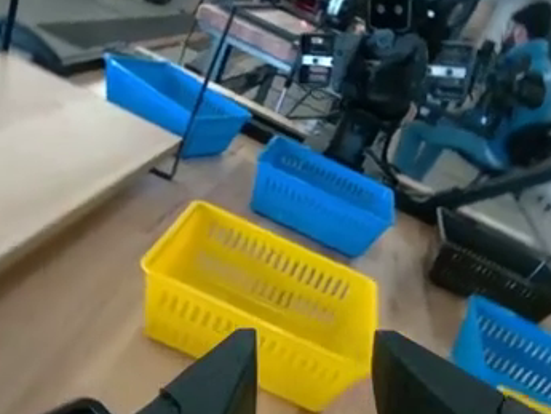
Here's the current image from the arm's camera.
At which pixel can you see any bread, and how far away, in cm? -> No bread in view, so I can't say.
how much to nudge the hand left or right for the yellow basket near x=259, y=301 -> About 2.5 cm left, I think.
